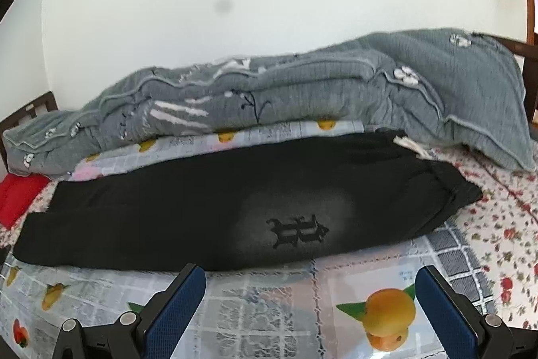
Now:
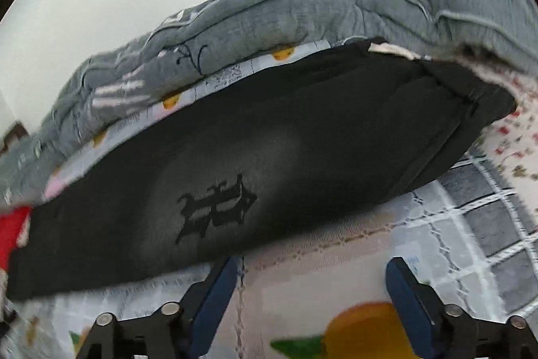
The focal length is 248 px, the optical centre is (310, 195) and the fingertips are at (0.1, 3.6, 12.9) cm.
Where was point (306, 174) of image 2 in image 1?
[358, 222]
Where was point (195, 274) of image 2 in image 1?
[279, 270]
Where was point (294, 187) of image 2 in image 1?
[354, 229]
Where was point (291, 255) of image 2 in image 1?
[345, 264]
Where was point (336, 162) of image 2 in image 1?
[374, 218]
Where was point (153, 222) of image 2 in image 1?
[248, 231]
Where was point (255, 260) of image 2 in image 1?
[322, 265]
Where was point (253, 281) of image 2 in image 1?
[322, 276]
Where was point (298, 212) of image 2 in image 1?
[353, 241]
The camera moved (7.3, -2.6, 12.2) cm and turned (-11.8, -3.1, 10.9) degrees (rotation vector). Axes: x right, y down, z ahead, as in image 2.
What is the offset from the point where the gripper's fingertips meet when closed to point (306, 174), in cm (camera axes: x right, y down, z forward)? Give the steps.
In image 1: (358, 222)
Lens distortion: small
Corrected for the turn = (358, 222) rotated by (11.8, 3.1, -10.9) degrees = (372, 160)
Parallax in x = 372 - 306 = 66 px
Pixels from centre = 372 - 310 = 62 px
Depth = (focal length * move right - pixels from centre * move ahead) / parallax = (248 * 7.3 - 62 * 12.2) / 66 = (1810.4 - 756.4) / 66 = 1054 / 66 = 16.0 cm
Right of the camera = (x - centre x) * depth / focal length = (306 - 310) * 16.0 / 248 = -0.3 cm
Down from the camera = (y - centre y) * depth / focal length = (174 - 195) * 16.0 / 248 = -1.4 cm
Offset = (right, down, depth) - fingertips = (-0.3, -1.4, 16.0) - (0.1, 3.6, 12.9) = (-0.4, -5.0, 3.1) cm
Is that point where the fingertips would close? no
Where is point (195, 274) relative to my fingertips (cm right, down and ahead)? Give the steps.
In image 1: (279, 270)
Lens distortion: too large to triangulate
Estimated depth ≈ 15.5 cm
Right of the camera ≈ -8.2 cm
Down from the camera ≈ 5.6 cm
Offset = (right, down, depth) - fingertips = (-8.2, 5.6, 15.5) - (0.1, 3.6, 12.9) = (-8.3, 2.0, 2.6) cm
Is that point where the fingertips would close? no
